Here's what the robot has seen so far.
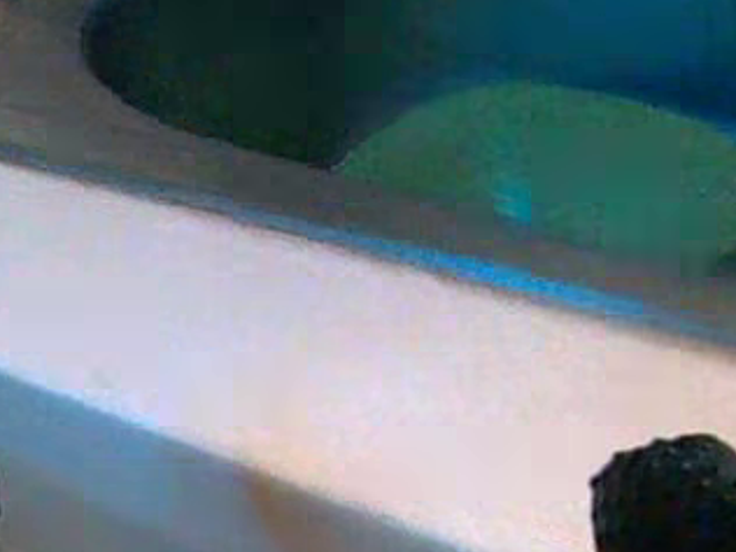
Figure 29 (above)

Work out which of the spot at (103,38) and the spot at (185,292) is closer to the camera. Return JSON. {"estimate": "spot at (185,292)"}
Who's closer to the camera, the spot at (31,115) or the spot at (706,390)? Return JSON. {"estimate": "spot at (706,390)"}
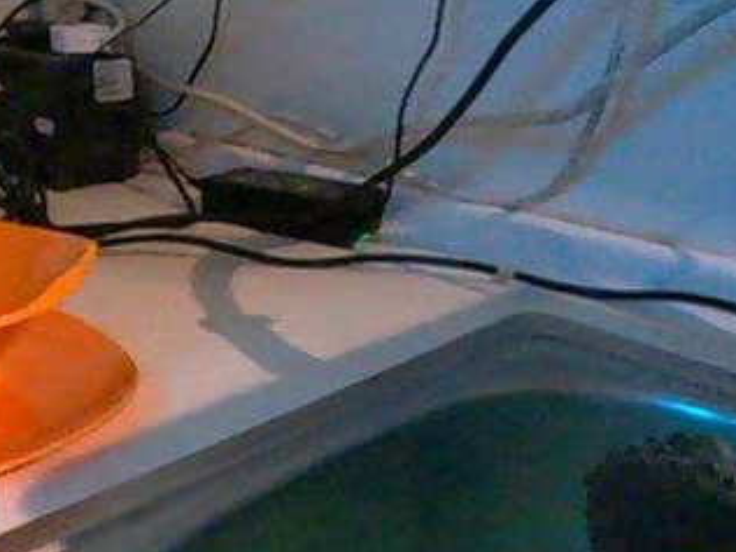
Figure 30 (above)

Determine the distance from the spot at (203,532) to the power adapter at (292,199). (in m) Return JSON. {"estimate_m": 0.349}
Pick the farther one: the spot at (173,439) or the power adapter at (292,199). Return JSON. {"estimate": "power adapter at (292,199)"}
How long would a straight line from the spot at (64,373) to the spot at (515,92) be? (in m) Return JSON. {"estimate_m": 0.310}
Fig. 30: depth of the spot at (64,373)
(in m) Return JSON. {"estimate_m": 0.420}
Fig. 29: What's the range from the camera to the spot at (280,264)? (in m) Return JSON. {"estimate_m": 0.206}
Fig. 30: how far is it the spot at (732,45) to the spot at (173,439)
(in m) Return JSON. {"estimate_m": 0.326}
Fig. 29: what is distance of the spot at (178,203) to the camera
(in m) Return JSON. {"estimate_m": 0.225}
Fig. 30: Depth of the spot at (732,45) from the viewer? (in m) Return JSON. {"estimate_m": 0.490}
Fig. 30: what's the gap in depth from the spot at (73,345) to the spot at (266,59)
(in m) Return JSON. {"estimate_m": 0.264}
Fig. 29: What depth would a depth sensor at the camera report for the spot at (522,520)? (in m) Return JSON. {"estimate_m": 0.154}
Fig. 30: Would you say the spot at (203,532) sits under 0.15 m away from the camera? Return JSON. {"estimate": false}
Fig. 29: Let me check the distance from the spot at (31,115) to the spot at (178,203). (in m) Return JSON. {"estimate_m": 0.063}
